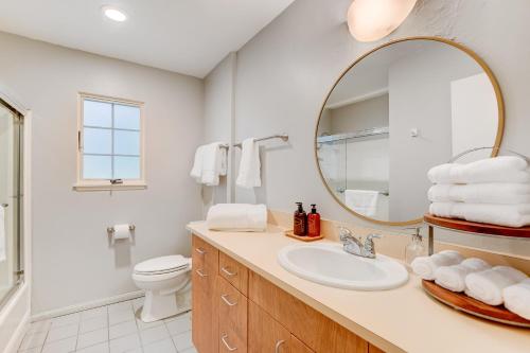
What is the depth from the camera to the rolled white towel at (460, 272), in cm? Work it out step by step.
Opposite edges: (435, 283), (490, 265)
Real size across the line of sight ~ 16.0 cm
Size in the image = sqrt((490 - 435)**2 + (283 - 265)**2) = 58 px
Focal length ~ 250 px
Depth = focal length * real size / size in the image = 250 * 16.0 / 58 = 69.0 cm
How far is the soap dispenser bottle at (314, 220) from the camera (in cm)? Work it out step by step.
Opposite edges: (314, 203), (314, 237)
Real size across the line of sight ~ 18.8 cm
Size in the image = 237 - 203 = 34 px
Depth = focal length * real size / size in the image = 250 * 18.8 / 34 = 138.2 cm
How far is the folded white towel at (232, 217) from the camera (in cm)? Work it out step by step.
Opposite edges: (206, 216), (267, 217)
Real size across the line of sight ~ 39.7 cm
Size in the image = sqrt((267 - 206)**2 + (217 - 216)**2) = 61 px
Depth = focal length * real size / size in the image = 250 * 39.7 / 61 = 162.7 cm
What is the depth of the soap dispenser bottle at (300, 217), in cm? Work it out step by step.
Opposite edges: (300, 202), (300, 236)
Real size across the line of sight ~ 19.7 cm
Size in the image = 236 - 202 = 34 px
Depth = focal length * real size / size in the image = 250 * 19.7 / 34 = 144.9 cm
